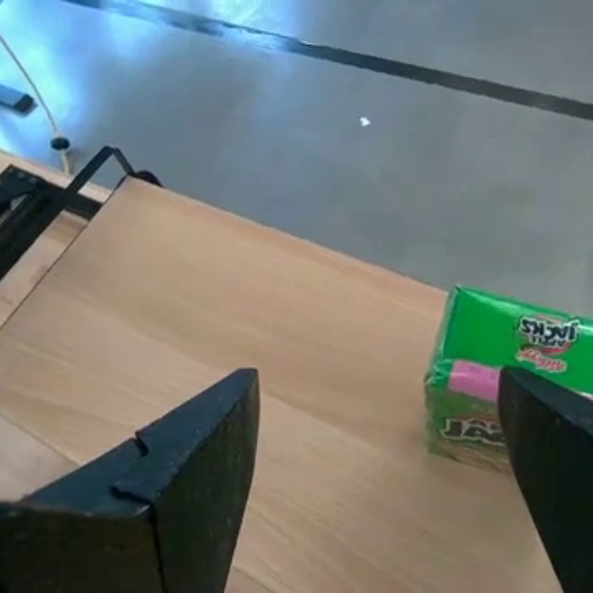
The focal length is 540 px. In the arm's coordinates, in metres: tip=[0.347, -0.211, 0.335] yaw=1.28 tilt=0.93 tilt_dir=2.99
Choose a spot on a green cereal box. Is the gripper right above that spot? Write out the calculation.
Green cereal box: at (501, 331)
Spot straight below the gripper: (427, 531)
Offset right in the picture ≈ 0.036 m
Offset up in the picture ≈ 0.048 m
Picture right, in the arm's axes = (cos(yaw), sin(yaw)) = (cos(1.28), sin(1.28)) = (0.287, 0.958)
Picture up, in the arm's axes = (-sin(yaw), cos(yaw)) = (-0.958, 0.287)
Move = offset right × picture right + offset up × picture up = 0.036 × (0.287, 0.958) + 0.048 × (-0.958, 0.287) = (-0.036, 0.048) m
New position = tip + move = (0.347, -0.211) + (-0.036, 0.048) = (0.311, -0.163) m
Length of the move = √((-0.036)² + 0.048²) = 0.060 m
Lined up (within 0.02 m)? 0.060 ≥ 0.02, so no
